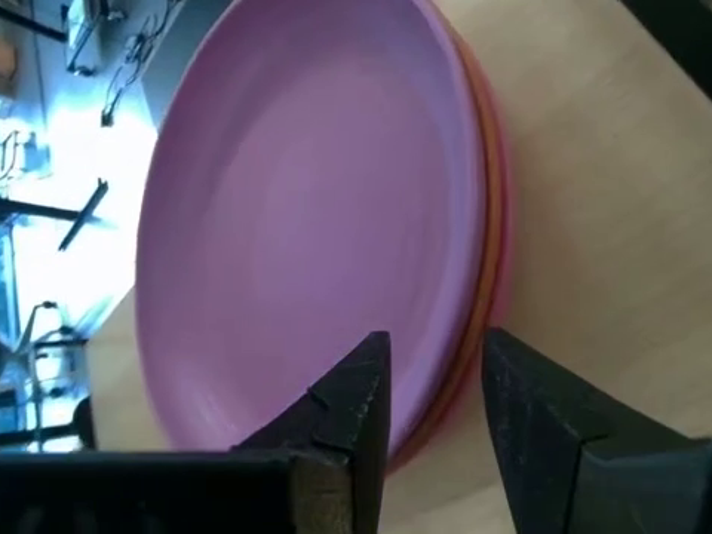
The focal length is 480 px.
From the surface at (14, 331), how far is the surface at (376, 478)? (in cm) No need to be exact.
Roughly 409 cm in a straight line.
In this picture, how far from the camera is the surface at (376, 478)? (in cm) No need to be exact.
It's about 8 cm away.
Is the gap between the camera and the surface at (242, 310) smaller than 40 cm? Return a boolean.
True
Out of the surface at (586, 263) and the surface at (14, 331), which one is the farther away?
I think the surface at (14, 331).
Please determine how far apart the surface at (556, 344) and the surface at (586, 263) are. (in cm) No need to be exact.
The distance is about 3 cm.
